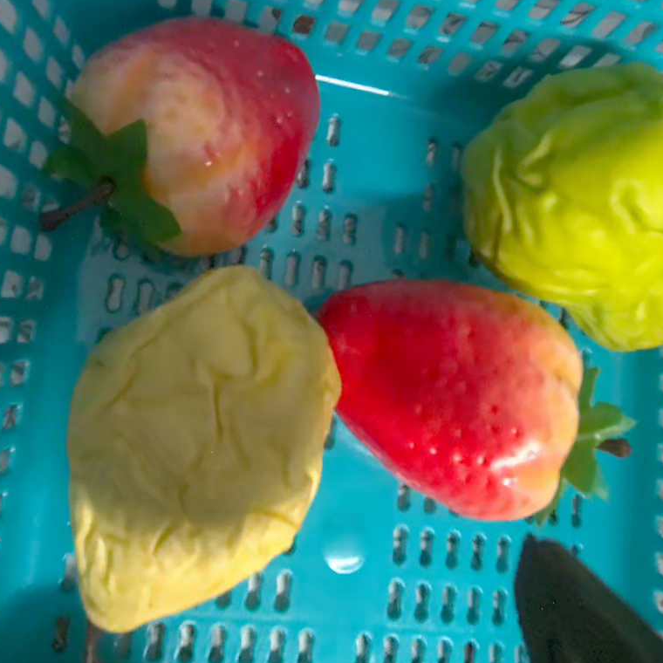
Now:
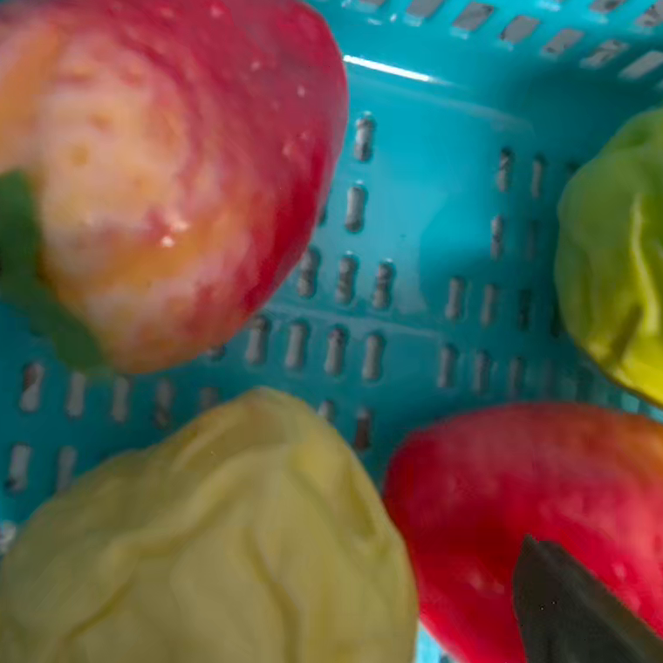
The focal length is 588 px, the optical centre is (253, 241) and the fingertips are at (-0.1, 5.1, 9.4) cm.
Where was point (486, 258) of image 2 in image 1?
[420, 211]
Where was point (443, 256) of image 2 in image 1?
[390, 210]
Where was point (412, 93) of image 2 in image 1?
[369, 101]
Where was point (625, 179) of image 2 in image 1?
[492, 140]
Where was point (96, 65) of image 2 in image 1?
[176, 69]
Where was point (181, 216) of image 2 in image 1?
[220, 148]
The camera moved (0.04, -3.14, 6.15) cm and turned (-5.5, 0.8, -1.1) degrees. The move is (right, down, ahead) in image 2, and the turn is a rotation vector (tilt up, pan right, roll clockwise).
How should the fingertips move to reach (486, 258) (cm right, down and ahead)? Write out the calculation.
In image 1: (420, 211)
Lens distortion: small
With the camera's turn undone = (420, 211) rotated by (5.5, -0.8, 1.1) degrees = (414, 157)
Parallax in y = 157 - 258 = -101 px
Pixels from centre = 157 - 241 = -84 px
Depth = (focal length * move down - pixels from centre * move ahead) / parallax = (588 * (-3.14) - (-84) * 6.15) / (-101) = (-1846.32 - (-516.6)) / (-101) = -1329.72 / (-101) = 13.2 cm
Right of the camera = (x - centre x) * depth / focal length = (486 - 253) * 13.2 / 588 = 5.2 cm
Down from the camera = (y - centre y) * depth / focal length = (258 - 241) * 13.2 / 588 = 0.4 cm
Offset = (right, down, depth) - fingertips = (5.2, 0.4, 13.2) - (-0.1, 5.1, 9.4) = (5.3, -4.7, 3.8) cm
Would closing now pinch that exact spot? no
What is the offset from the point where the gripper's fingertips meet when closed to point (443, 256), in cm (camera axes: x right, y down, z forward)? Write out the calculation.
In image 1: (390, 210)
Lens distortion: small
With the camera's turn undone = (390, 210) rotated by (5.5, -0.8, 1.1) degrees = (384, 156)
Parallax in y = 156 - 256 = -100 px
Pixels from centre = 156 - 241 = -85 px
Depth = (focal length * move down - pixels from centre * move ahead) / parallax = (588 * (-3.14) - (-85) * 6.15) / (-100) = (-1846.32 - (-522.75)) / (-100) = -1323.57 / (-100) = 13.2 cm
Right of the camera = (x - centre x) * depth / focal length = (443 - 253) * 13.2 / 588 = 4.3 cm
Down from the camera = (y - centre y) * depth / focal length = (256 - 241) * 13.2 / 588 = 0.3 cm
Offset = (right, down, depth) - fingertips = (4.3, 0.3, 13.2) - (-0.1, 5.1, 9.4) = (4.4, -4.8, 3.8) cm
Would closing now pinch that exact spot? no
